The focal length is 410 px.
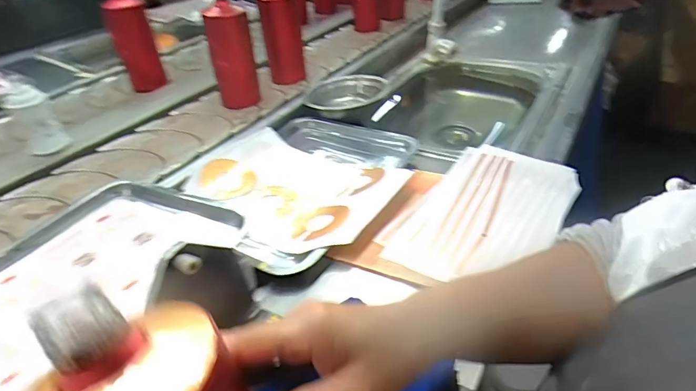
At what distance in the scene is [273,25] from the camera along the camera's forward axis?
0.849 m

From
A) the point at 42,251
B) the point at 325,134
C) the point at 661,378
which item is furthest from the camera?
the point at 325,134

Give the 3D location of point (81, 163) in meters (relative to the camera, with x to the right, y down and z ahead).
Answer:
(-0.452, -0.054, 0.702)

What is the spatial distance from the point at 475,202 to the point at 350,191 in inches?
6.83

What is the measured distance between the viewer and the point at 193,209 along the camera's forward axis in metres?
0.508

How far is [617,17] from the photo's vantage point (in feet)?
3.991

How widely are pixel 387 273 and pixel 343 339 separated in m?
0.259

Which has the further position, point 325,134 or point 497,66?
point 497,66

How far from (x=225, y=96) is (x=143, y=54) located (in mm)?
214

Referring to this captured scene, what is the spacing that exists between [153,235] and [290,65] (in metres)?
0.578

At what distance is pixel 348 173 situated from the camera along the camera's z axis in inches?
25.48

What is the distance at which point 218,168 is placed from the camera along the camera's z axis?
0.654 meters

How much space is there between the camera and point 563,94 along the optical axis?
2.709 ft

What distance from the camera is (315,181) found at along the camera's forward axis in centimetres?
67.1

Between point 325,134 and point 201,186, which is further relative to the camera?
point 325,134

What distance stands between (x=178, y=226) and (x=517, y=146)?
51.3 centimetres

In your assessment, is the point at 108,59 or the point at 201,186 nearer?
the point at 201,186

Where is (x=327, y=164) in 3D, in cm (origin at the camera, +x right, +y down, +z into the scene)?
(-3.4, -5.1, 68.5)

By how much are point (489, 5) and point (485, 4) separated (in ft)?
0.180

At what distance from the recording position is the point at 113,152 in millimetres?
722

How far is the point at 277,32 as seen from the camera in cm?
85.4

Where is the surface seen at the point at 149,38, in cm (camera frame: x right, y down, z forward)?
(-43.1, -34.3, 90.3)

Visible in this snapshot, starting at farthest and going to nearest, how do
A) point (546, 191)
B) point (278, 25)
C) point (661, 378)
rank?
1. point (278, 25)
2. point (546, 191)
3. point (661, 378)
